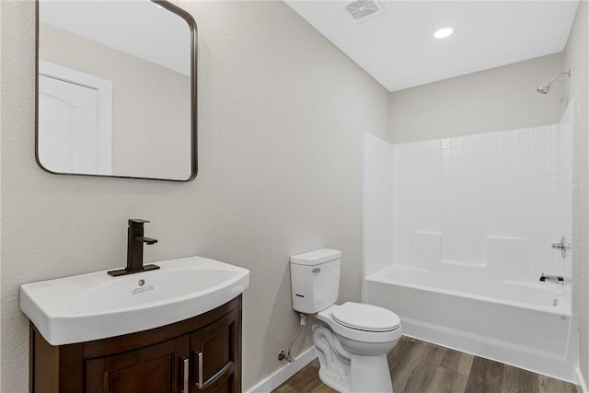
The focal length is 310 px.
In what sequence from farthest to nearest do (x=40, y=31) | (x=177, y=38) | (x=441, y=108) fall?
(x=441, y=108), (x=177, y=38), (x=40, y=31)

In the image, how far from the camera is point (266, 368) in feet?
6.34

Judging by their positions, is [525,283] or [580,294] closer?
[580,294]

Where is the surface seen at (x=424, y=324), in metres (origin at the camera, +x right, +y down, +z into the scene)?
(1.13, 1.11, 2.71)

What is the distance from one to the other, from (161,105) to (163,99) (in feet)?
0.09

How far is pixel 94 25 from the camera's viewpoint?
1209 mm

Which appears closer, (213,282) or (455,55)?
(213,282)

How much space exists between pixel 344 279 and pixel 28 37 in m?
2.48

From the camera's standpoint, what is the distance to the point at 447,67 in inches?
119

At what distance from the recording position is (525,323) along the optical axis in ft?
7.45

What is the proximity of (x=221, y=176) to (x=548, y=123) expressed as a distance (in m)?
2.91

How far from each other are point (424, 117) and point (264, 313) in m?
2.73

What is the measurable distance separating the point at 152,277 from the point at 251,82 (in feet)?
3.96

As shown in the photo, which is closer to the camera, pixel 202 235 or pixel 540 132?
pixel 202 235

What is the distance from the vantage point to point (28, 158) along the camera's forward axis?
1.04 m

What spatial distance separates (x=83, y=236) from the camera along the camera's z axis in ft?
3.83

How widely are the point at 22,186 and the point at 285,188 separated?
136 cm

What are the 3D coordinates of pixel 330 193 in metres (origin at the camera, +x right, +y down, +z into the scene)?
(0.30, -0.02, 2.58)

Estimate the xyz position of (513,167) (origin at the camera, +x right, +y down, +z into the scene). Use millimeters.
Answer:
(2049, -276, 2938)

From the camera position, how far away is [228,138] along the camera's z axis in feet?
5.57

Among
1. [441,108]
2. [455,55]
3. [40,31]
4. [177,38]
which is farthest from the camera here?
[441,108]

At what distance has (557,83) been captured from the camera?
273 cm

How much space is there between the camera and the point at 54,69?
1092mm
